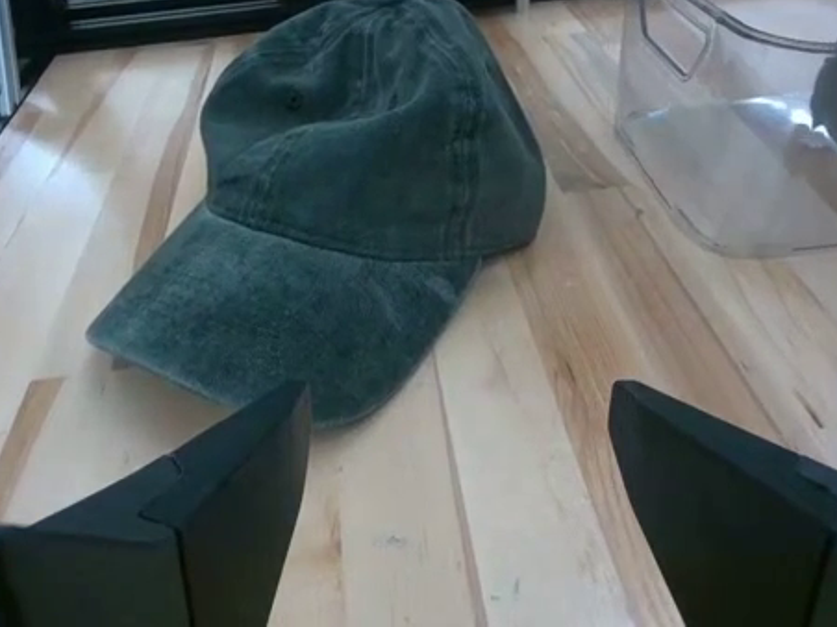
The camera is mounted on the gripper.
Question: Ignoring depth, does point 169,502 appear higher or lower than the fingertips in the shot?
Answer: In the shot, point 169,502 appears lower than the fingertips.

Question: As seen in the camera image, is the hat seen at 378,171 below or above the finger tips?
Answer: The hat seen at 378,171 appears above the finger tips in the camera image.

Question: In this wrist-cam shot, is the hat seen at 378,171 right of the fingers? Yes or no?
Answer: no

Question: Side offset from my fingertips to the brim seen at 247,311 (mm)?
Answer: About 71mm left, I think.

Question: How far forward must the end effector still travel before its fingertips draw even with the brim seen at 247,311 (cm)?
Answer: It's 12cm.

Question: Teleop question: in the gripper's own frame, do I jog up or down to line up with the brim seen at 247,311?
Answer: Move the gripper down.

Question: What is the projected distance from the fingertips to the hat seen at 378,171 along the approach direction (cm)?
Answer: About 16cm.

